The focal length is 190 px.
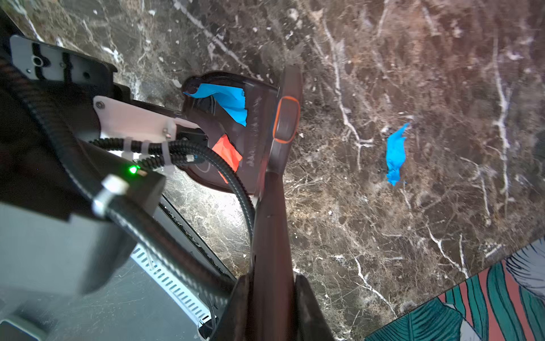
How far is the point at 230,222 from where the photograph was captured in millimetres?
360

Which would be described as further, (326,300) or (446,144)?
(326,300)

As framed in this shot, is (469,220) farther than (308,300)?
Yes

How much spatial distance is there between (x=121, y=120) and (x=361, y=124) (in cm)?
33.0

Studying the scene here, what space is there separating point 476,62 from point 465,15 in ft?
0.23

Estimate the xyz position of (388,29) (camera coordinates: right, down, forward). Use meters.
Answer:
(0.179, -0.211, 0.290)

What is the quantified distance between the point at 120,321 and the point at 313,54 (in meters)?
0.61

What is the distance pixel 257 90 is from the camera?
299 mm

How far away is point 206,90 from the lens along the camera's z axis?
10.55 inches

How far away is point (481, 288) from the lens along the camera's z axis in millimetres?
458

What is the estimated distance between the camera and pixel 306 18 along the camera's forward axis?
11.07 inches

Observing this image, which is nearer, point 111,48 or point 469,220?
point 111,48

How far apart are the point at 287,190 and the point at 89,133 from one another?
0.886 feet

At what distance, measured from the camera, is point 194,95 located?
265 millimetres

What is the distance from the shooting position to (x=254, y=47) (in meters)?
0.29

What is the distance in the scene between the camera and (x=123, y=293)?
38.4 cm

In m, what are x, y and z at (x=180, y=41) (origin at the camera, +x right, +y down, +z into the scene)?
(-0.132, -0.186, 0.280)

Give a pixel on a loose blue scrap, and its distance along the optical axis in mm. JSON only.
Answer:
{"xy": [395, 153], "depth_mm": 335}

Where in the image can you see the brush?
(284, 118)
